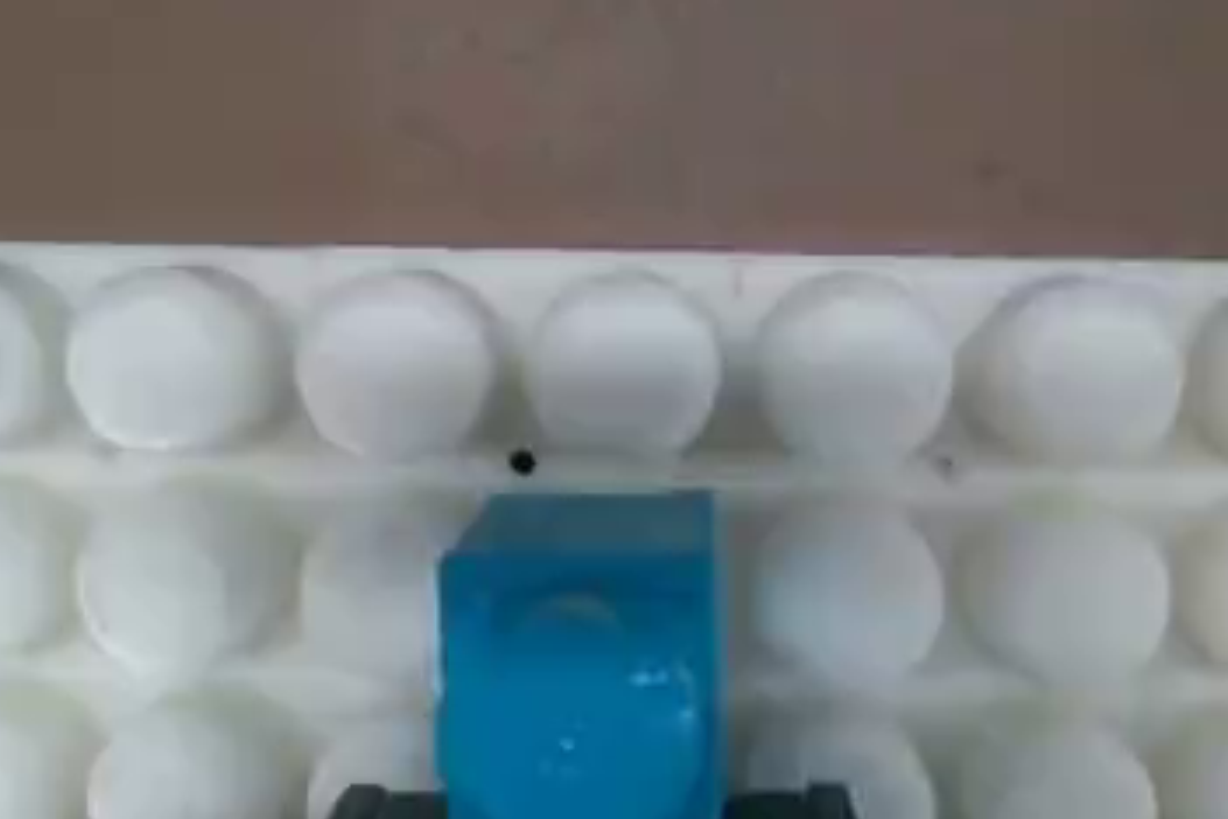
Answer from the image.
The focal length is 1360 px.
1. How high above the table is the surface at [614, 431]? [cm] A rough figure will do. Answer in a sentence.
The surface at [614, 431] is 4 cm above the table.
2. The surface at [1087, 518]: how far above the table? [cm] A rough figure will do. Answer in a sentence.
Relative to the table, the height of the surface at [1087, 518] is 4 cm.
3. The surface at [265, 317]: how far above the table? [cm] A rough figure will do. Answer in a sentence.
Relative to the table, the height of the surface at [265, 317] is 3 cm.
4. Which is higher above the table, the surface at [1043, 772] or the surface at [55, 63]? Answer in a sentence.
Of the surface at [1043, 772] and the surface at [55, 63], the surface at [1043, 772] is higher.
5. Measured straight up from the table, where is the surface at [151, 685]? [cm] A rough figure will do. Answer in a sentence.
Relative to the table, the height of the surface at [151, 685] is 3 cm.
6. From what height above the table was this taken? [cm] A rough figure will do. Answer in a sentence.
The lens's height over the table is 22 cm.
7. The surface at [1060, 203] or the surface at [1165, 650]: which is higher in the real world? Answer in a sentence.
The one that's higher is the surface at [1165, 650].
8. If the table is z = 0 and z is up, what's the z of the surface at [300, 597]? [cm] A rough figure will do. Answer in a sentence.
Relative to the table, the height of the surface at [300, 597] is 3 cm.
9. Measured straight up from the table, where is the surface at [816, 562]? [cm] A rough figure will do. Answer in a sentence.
Measured up from the table, the surface at [816, 562] is at 4 cm.
